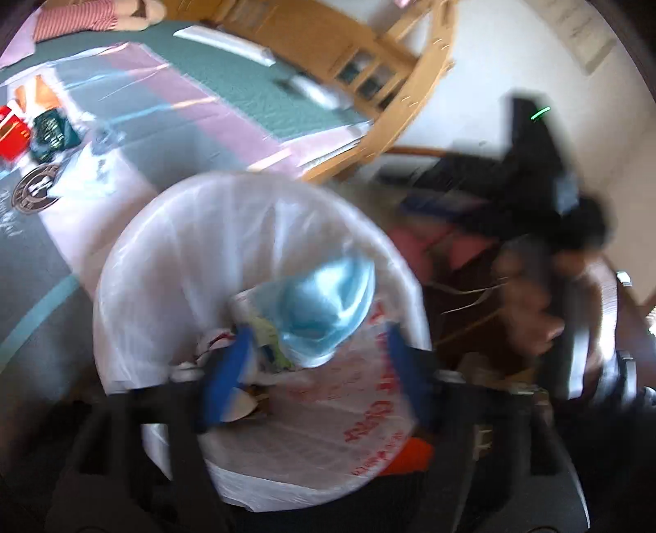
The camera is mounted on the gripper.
[INFO] the white bag located at x=172, y=263 camera distance: 198 mm
[INFO] the spot at x=236, y=116 depth (from camera): 434 mm
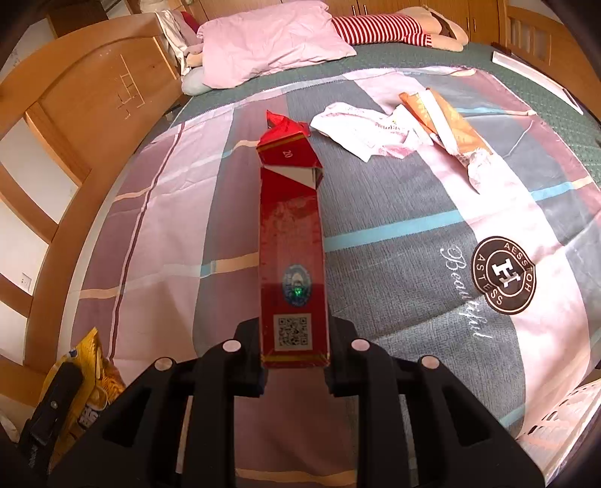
[INFO] the white crumpled paper located at x=367, y=129 camera distance: 233 mm
[INFO] the tall red carton located at x=291, y=254 depth (from camera): 81 mm
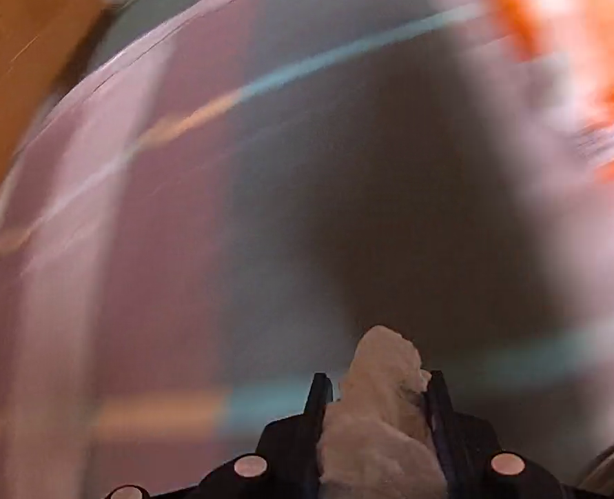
[INFO] the spot at x=601, y=469 camera distance: 100 mm
[INFO] the spot at x=158, y=176 depth (from camera): 292 mm
